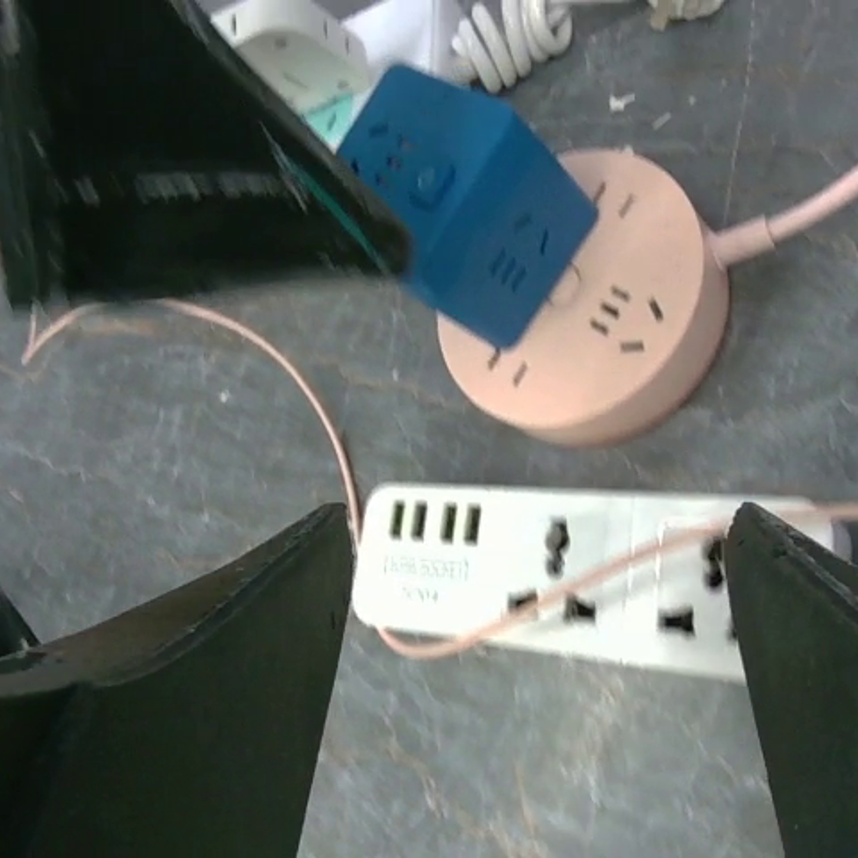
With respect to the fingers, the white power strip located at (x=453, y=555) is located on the left.
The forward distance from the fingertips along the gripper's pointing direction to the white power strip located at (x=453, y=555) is 1.9 inches.
